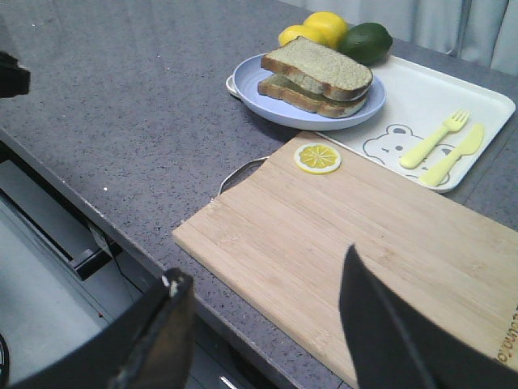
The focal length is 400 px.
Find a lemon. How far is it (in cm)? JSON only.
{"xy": [317, 158], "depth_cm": 49.6}
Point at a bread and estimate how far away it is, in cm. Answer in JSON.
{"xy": [276, 87], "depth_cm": 57.7}
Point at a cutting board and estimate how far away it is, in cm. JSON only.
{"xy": [276, 235], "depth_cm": 41.6}
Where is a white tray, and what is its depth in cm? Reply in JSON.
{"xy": [423, 95], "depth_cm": 62.7}
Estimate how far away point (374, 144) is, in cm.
54.2
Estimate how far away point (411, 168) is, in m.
0.504
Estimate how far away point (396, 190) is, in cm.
46.0
